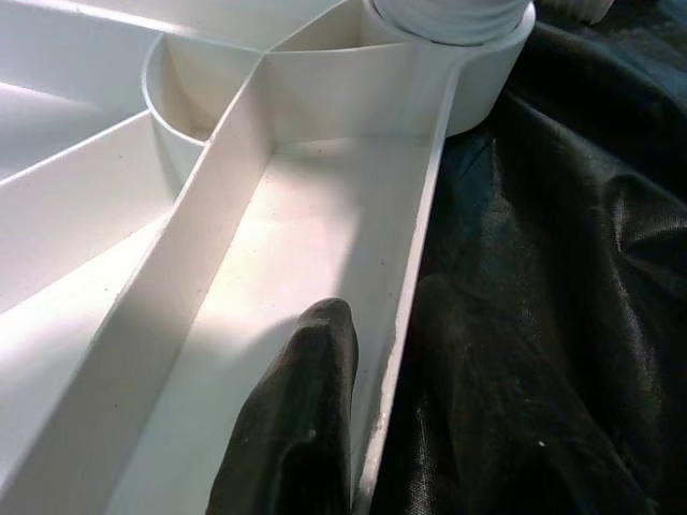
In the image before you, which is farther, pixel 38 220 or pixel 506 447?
pixel 38 220

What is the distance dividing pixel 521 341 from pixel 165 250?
0.084m

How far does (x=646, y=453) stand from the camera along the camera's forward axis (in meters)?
0.092

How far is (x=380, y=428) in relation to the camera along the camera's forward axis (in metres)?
0.069

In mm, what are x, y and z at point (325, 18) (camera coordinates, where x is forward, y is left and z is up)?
(160, 9, 89)

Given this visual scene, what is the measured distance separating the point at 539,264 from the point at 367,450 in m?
0.081

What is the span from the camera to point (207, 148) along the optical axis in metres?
0.120

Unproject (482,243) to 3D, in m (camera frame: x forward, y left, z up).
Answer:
(0.130, -0.040, 0.004)

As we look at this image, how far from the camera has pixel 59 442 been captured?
0.080 m

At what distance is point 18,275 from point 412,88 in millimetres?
135

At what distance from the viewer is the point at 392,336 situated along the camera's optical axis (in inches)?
3.14

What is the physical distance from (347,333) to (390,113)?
0.335ft

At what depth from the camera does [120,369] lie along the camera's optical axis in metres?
0.095

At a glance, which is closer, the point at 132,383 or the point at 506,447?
the point at 506,447

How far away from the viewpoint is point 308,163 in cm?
15.7

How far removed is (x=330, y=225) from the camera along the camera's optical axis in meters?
0.139

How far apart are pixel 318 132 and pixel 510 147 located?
0.070m

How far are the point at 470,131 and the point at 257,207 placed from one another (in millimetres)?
83

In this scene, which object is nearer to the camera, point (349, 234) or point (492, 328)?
point (492, 328)

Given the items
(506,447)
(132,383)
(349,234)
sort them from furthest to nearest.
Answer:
(349,234) → (132,383) → (506,447)

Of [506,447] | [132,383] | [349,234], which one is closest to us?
[506,447]

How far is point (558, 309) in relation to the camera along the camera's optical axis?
0.115m

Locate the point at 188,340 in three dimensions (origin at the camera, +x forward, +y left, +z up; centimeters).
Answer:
(11.9, 4.5, -2.4)
